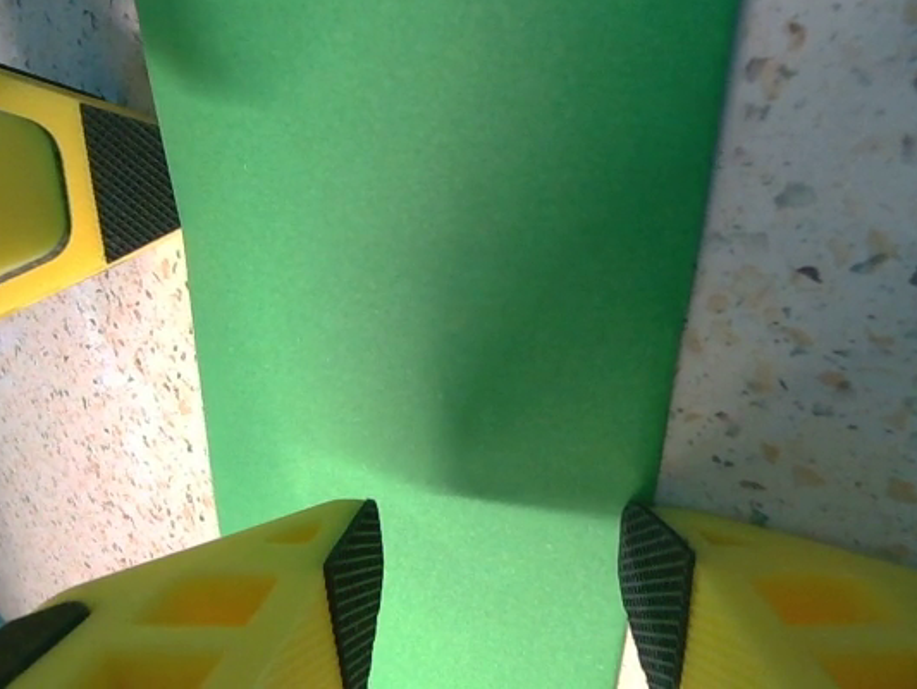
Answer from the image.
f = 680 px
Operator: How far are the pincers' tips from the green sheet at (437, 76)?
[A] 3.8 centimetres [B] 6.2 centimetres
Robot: [B]
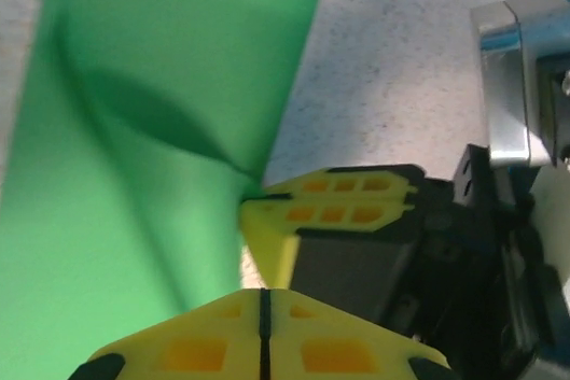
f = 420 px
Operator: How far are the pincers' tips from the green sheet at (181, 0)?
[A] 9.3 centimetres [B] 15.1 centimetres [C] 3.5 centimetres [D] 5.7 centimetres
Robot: [A]
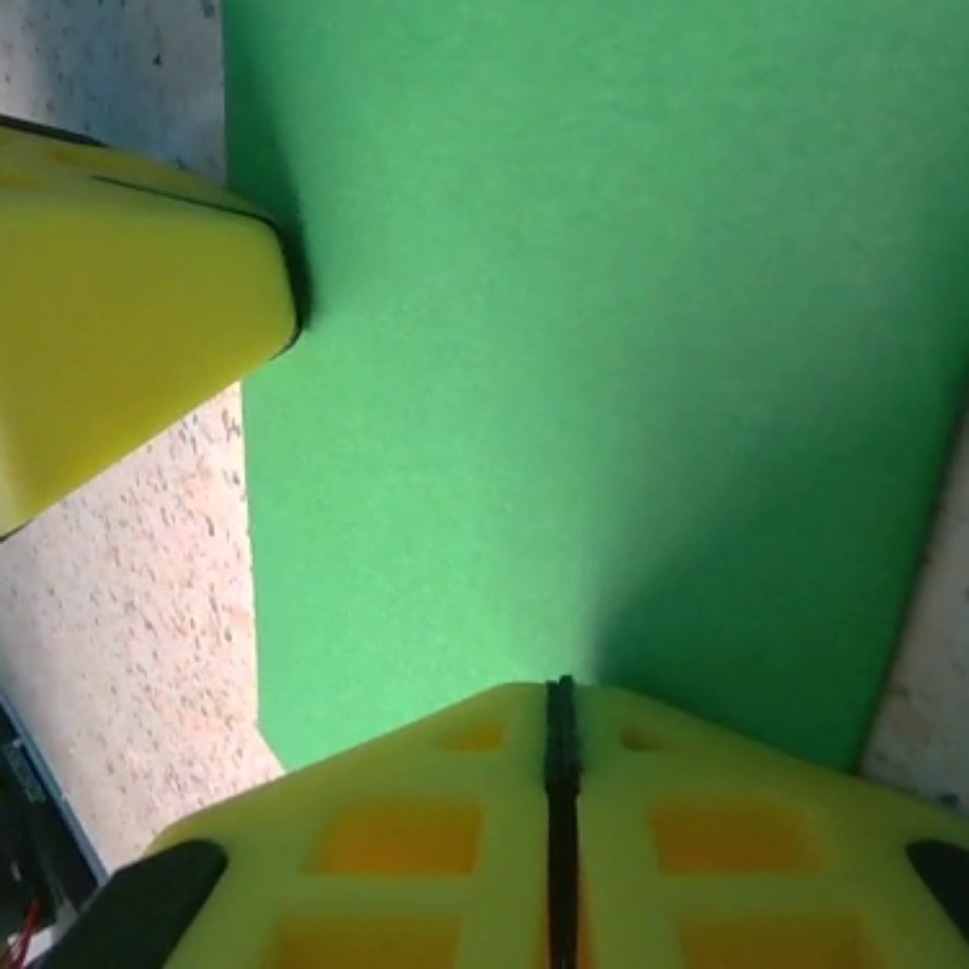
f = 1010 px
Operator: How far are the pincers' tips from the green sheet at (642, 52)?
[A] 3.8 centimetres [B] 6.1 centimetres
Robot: [B]
